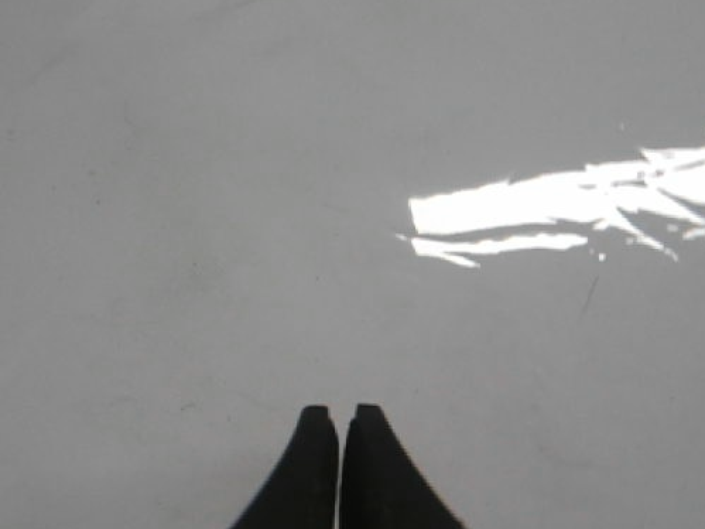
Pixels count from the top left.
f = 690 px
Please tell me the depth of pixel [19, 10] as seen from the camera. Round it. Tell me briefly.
Relative to the camera, pixel [19, 10] sits at a depth of 29 centimetres.
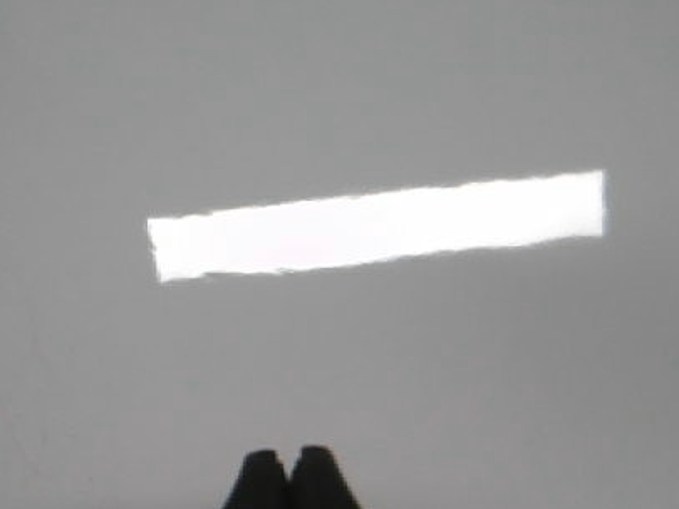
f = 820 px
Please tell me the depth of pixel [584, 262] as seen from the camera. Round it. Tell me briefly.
Relative to the camera, pixel [584, 262] sits at a depth of 24 centimetres.
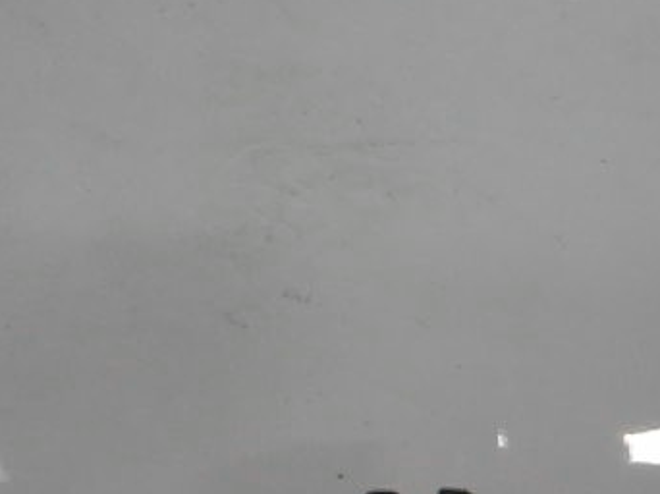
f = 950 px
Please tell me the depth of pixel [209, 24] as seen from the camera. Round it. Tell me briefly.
Relative to the camera, pixel [209, 24] sits at a depth of 19 centimetres.
